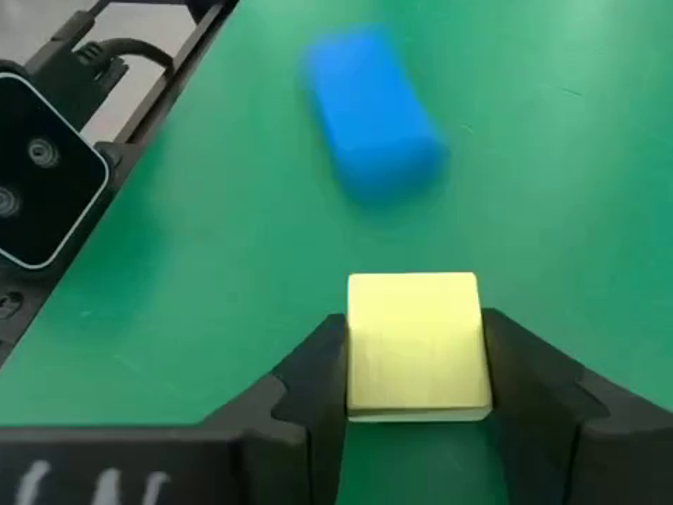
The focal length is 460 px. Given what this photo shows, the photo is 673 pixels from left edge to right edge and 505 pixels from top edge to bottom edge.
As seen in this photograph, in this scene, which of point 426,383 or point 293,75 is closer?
point 426,383

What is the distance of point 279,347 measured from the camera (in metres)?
0.113

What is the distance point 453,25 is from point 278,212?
0.310ft

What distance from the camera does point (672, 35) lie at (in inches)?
5.48

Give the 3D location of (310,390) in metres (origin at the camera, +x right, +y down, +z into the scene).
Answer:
(-0.004, 0.021, 0.068)

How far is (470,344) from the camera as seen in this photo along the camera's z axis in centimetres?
9.4

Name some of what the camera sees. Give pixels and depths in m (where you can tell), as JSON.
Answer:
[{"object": "blue block", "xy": [373, 110]}, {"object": "yellow block", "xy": [417, 344], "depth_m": 0.096}]

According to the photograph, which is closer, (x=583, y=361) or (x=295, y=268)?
(x=583, y=361)

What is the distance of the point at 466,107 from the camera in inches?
5.48

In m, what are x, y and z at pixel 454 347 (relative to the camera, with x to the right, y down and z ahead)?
(0.025, 0.020, 0.095)

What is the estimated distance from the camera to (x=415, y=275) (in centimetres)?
10.4

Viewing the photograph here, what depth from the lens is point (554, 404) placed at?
0.211 ft

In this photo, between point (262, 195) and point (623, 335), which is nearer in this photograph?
point (623, 335)

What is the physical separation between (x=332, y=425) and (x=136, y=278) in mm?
79

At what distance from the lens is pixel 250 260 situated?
0.413ft

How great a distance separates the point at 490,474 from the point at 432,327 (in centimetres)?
3.2

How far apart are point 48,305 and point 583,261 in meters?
0.143

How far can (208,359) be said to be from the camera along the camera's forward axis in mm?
114
